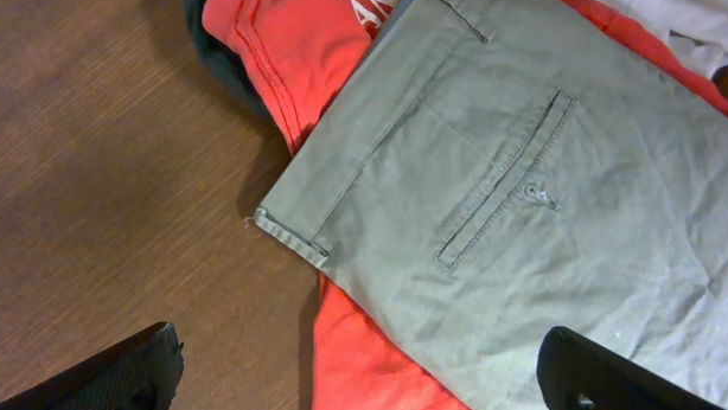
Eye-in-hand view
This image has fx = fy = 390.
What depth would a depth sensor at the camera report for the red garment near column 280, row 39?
208 millimeters from the camera.

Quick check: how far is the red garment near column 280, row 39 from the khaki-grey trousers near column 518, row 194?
167 millimeters or so.

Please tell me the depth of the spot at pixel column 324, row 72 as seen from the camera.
218 millimeters or so.

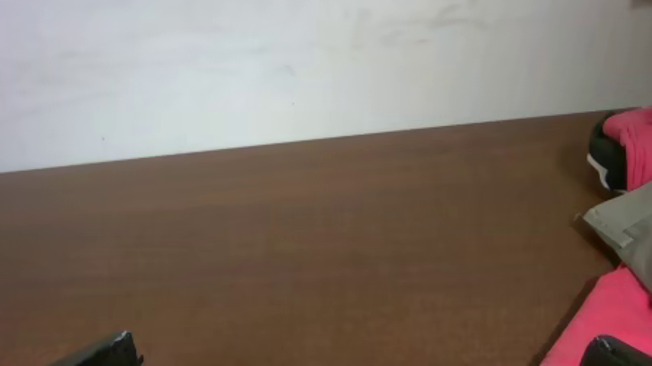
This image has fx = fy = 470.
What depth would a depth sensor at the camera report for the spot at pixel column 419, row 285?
360 millimeters from the camera.

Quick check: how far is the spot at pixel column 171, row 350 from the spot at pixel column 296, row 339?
90 millimeters or so.

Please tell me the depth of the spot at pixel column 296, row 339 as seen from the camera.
332 millimeters or so.

